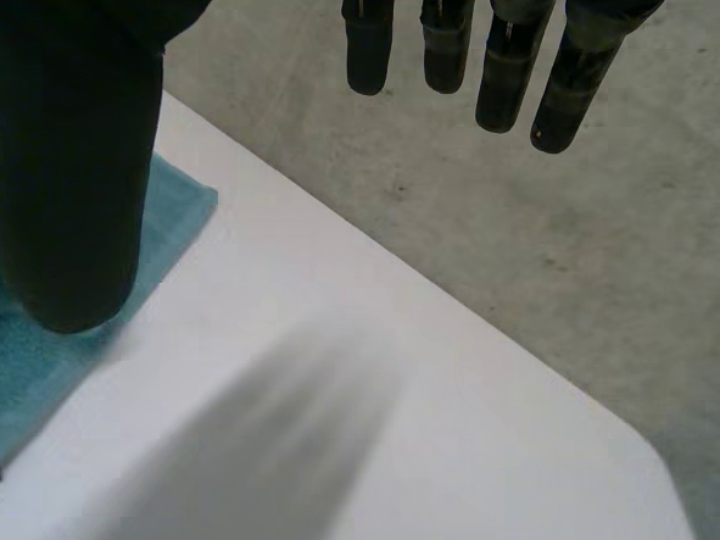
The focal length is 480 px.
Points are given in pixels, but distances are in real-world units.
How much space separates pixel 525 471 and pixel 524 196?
0.988ft

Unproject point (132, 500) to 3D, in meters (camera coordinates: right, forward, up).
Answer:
(-0.147, 0.308, -0.149)

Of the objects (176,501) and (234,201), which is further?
(234,201)

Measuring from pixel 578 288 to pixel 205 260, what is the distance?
0.431m

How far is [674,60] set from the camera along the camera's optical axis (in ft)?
1.587

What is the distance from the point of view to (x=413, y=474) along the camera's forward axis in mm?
416

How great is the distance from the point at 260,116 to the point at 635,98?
0.453 m

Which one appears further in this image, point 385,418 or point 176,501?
point 385,418

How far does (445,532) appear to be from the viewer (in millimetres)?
392

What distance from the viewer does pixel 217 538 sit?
0.315 m

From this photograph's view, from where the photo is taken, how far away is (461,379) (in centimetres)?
52.8

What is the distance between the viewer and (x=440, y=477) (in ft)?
1.398

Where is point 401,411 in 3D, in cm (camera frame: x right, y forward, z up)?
(3.9, 46.0, -13.4)

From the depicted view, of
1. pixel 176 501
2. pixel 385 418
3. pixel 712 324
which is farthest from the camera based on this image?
pixel 712 324

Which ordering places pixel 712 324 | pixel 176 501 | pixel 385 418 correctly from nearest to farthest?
pixel 176 501 → pixel 385 418 → pixel 712 324

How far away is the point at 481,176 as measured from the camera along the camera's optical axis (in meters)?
0.580

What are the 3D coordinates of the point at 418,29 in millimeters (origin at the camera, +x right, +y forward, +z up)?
(68, 554, 281)

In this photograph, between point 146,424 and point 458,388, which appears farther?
point 458,388

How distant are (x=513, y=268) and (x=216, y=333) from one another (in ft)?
1.202

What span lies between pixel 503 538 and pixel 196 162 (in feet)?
1.697

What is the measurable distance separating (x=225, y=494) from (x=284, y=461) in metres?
0.052

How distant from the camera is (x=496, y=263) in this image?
60.5 cm

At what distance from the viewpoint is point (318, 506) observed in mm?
361
